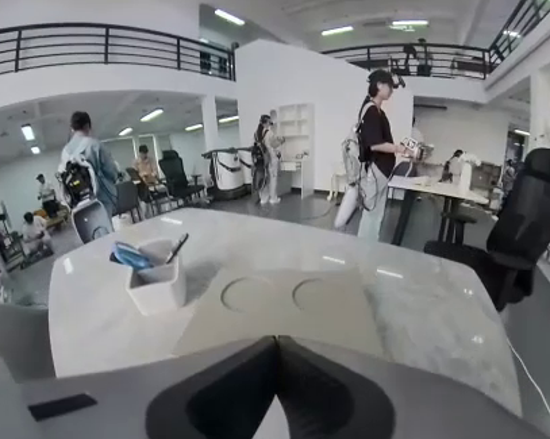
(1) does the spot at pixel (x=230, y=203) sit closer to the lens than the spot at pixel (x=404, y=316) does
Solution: No
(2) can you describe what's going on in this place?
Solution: it's a big, bright indoor workspace with a railed upper level and several people around, some standing and some sitting. a couple of them wear backpack-like gear, and there are office chairs and tables about. up close there's a shiny pale table with a few things on it, seen from above a dark gripper.
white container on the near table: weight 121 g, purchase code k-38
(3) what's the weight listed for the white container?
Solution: 121 g
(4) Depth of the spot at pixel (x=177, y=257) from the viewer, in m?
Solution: Around 0.35 meters.
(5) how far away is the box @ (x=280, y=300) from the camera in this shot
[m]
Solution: Roughly 0.27 meters from the viewpoint.
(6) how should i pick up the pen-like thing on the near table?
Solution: pinch it gently by its exposed upper end and lift it straight up so you don't knock over what's holding it.
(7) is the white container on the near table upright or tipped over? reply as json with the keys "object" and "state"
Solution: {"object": "white container", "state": "upright"}
